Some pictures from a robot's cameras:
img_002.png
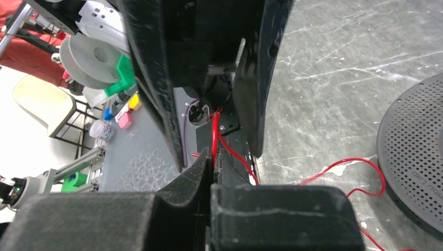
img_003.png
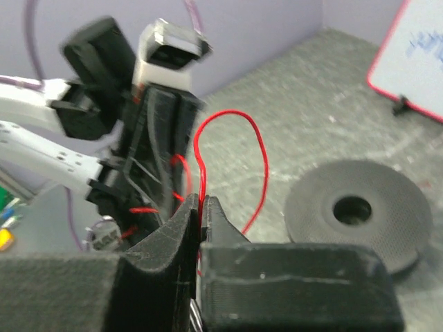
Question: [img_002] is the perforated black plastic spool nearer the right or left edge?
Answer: Right.

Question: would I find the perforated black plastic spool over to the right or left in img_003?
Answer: Right.

